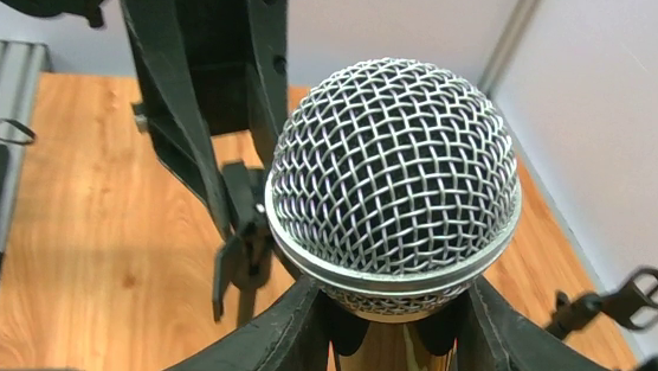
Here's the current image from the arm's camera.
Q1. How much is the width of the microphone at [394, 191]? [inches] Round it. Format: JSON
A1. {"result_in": 2}

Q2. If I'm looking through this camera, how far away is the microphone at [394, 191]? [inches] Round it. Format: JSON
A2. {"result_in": 3}

